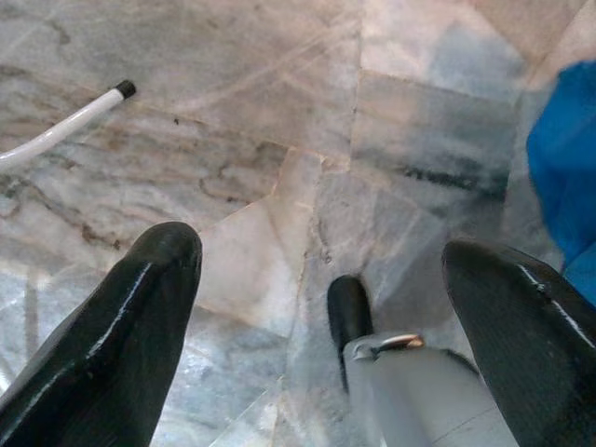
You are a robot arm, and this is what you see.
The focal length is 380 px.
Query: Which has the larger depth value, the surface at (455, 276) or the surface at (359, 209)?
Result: surface at (359, 209)
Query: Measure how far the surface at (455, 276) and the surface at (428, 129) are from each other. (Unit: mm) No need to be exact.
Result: 588
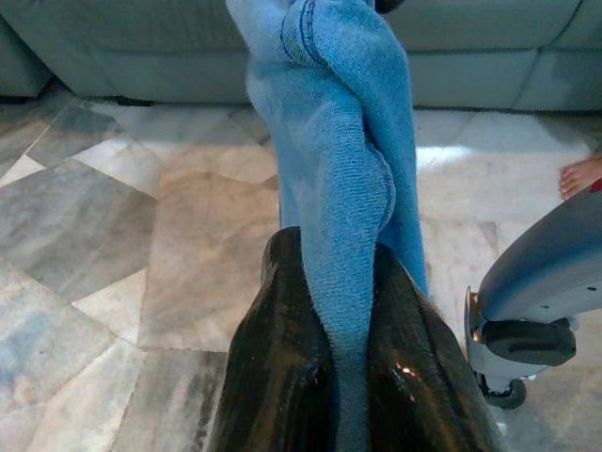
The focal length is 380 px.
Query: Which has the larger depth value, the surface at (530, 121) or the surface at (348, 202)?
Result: surface at (530, 121)
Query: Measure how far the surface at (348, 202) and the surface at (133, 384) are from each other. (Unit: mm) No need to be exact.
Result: 777
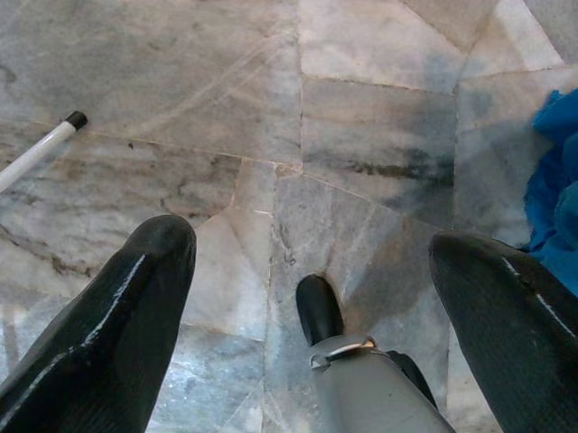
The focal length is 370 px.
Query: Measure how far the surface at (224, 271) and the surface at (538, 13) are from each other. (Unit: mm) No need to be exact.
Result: 724
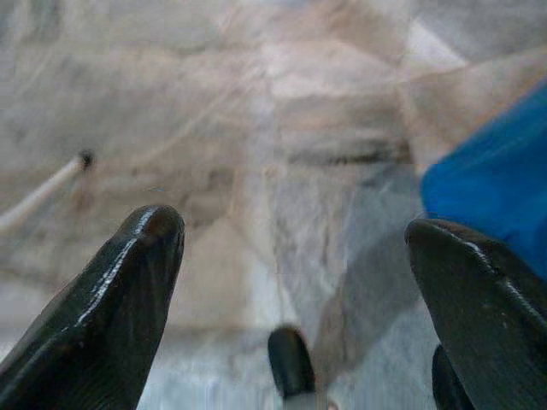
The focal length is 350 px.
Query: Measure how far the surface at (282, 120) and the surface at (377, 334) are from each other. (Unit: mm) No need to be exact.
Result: 461
